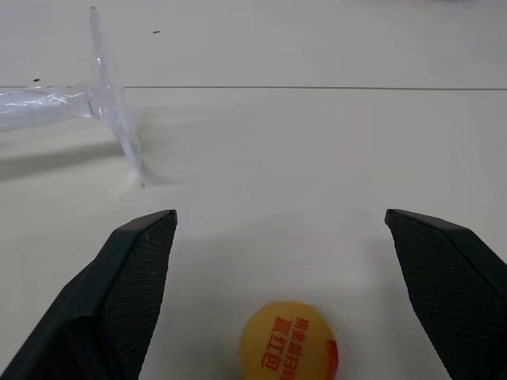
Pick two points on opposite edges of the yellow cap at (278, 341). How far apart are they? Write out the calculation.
Real span ≈ 2.8 cm
Edges: (242, 341), (335, 341)
Span in pixels = 335 − 242 = 93 px
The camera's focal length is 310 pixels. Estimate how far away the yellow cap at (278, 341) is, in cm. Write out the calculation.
Depth = focal length × real span / span in pixels = 310 × 2.8 / 93 = 9.3 cm
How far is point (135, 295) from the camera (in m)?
0.069
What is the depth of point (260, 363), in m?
0.087
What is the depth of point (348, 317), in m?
0.105
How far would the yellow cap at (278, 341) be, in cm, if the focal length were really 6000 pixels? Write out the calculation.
Depth = focal length × real span / span in pixels = 6000 × 2.8 / 93 = 180.6 cm
